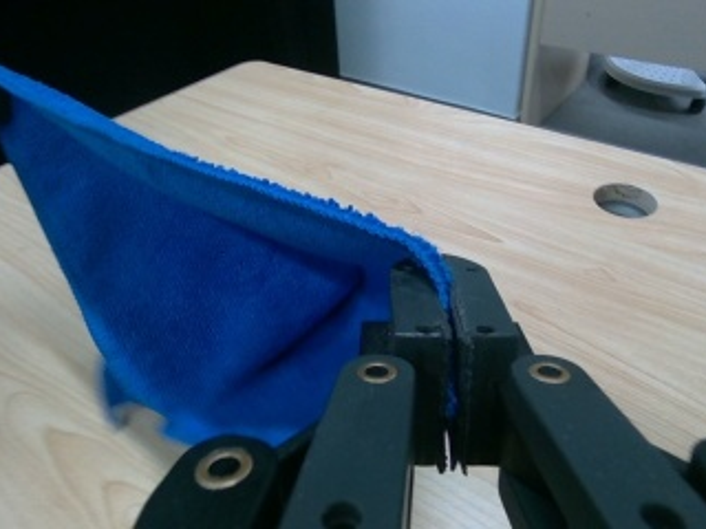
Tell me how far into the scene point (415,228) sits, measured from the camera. 383 mm
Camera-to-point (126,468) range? 259 mm
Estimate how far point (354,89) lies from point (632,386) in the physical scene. 475 mm
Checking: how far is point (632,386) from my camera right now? 256 mm
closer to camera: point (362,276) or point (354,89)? point (362,276)
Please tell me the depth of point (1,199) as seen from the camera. 481 mm
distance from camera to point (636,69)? 1675 mm
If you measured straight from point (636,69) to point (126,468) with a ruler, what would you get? 2010 mm
